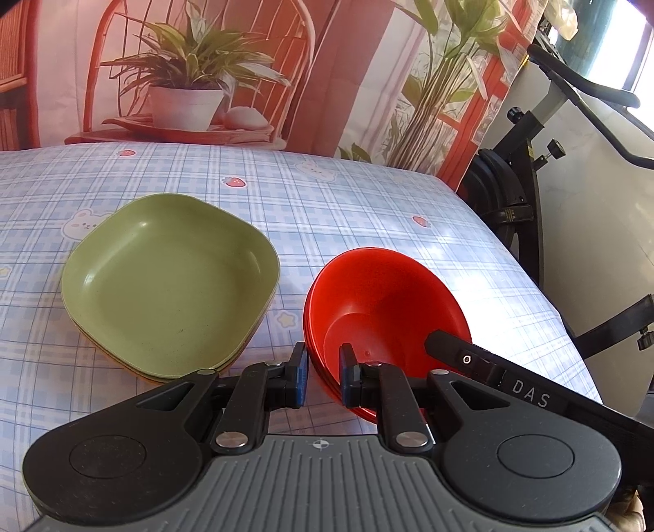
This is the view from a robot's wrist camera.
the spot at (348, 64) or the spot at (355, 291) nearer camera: The spot at (355, 291)
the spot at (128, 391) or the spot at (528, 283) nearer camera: The spot at (128, 391)
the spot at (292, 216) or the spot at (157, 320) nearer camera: The spot at (157, 320)
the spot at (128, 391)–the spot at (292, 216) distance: 257 millimetres
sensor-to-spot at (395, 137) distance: 642 millimetres
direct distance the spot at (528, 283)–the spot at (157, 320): 526 millimetres
